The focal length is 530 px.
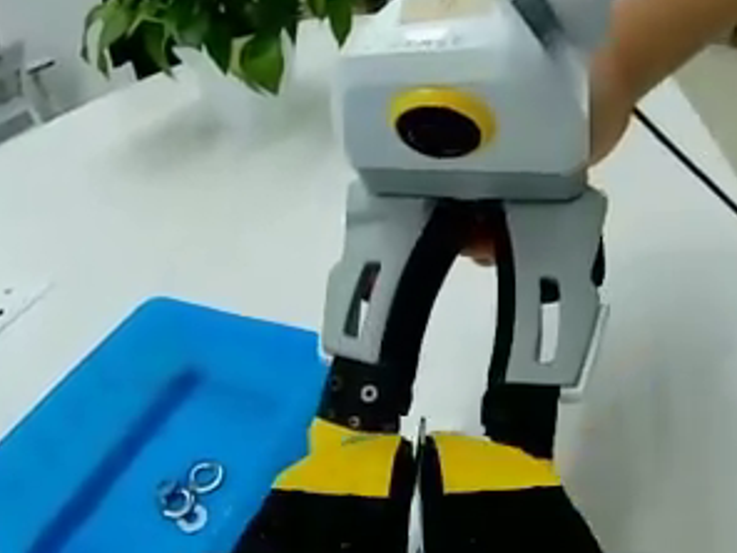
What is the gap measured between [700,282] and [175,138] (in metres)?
0.659

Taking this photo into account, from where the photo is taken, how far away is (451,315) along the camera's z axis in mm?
319

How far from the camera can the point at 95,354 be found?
238mm

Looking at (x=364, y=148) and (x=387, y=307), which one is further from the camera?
(x=387, y=307)

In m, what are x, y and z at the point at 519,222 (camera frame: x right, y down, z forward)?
(0.047, -0.016, 0.158)

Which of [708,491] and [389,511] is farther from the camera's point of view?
[708,491]

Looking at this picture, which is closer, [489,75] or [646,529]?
[489,75]

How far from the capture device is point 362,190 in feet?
0.602

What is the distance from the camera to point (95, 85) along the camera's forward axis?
101.33 inches

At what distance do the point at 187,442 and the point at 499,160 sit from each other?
8.21 inches

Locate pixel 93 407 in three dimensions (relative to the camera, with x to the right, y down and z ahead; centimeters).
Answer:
(-13.8, 7.0, 23.5)

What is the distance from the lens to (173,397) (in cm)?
27.7

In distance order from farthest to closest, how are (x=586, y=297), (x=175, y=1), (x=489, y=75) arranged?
1. (x=175, y=1)
2. (x=586, y=297)
3. (x=489, y=75)

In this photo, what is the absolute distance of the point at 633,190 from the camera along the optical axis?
1.381 ft

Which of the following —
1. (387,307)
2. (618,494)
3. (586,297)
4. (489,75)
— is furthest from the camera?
(618,494)

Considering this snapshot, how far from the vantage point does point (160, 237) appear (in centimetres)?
44.4

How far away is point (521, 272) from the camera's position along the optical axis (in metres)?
0.154

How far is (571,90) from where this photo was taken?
0.126 meters

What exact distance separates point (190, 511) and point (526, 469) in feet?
0.580

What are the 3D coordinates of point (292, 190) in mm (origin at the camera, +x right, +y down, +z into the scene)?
(-74, -81, 498)

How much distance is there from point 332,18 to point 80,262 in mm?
431

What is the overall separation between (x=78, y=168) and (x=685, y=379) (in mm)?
725

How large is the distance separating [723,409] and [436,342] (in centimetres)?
16.5
